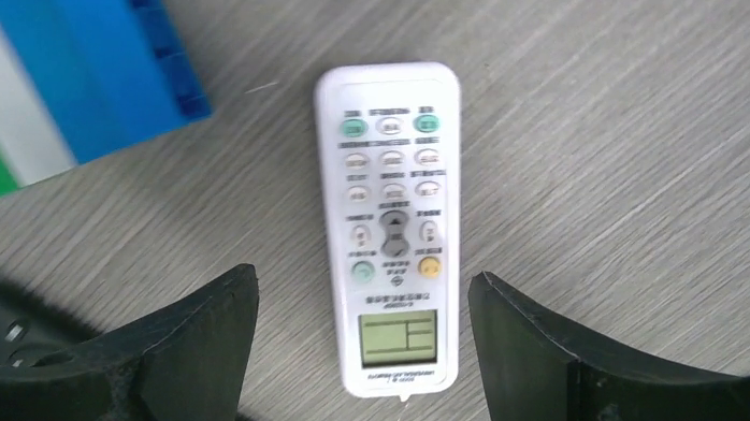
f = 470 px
Q: I need to line up with the striped block at pixel [55, 77]. How far sideways?
A: left 0.093 m
Q: Current distance from fingertips to the remote control at pixel [387, 104]?
A: around 0.060 m
Q: After a 0.1 m push forward along its pointing axis, is the end effector still shy of the striped block at pixel [55, 77]?
A: nope
